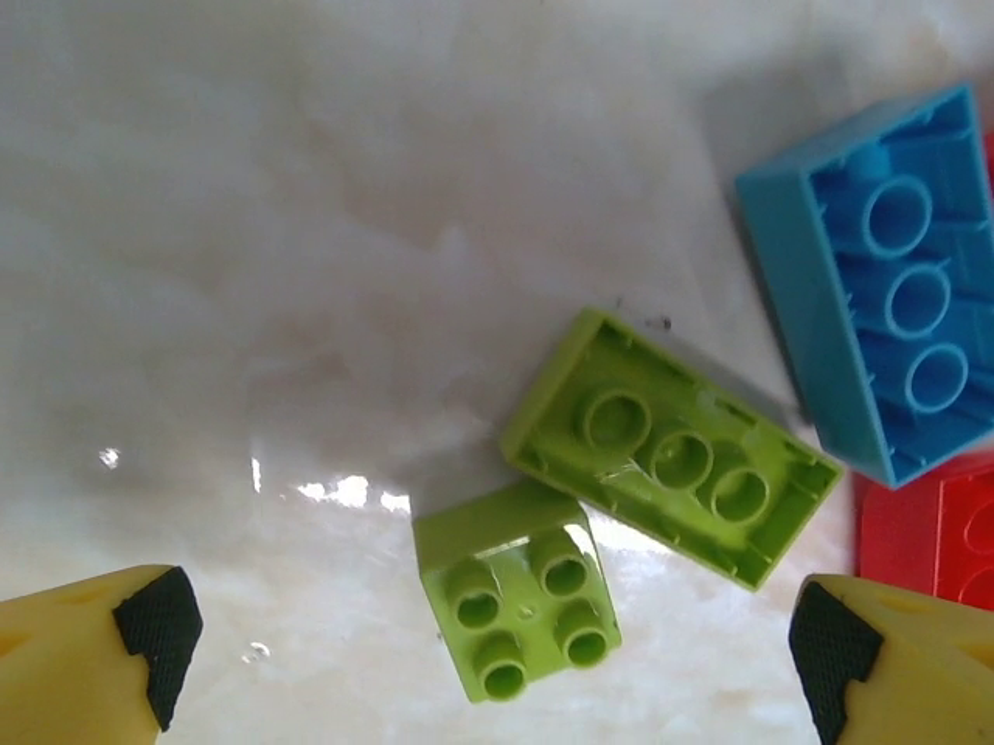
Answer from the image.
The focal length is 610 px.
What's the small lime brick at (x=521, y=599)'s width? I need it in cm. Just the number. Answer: 3.1
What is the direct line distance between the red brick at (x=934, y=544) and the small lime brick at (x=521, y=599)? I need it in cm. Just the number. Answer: 8.4
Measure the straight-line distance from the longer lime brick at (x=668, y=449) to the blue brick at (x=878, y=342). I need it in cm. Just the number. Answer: 4.4
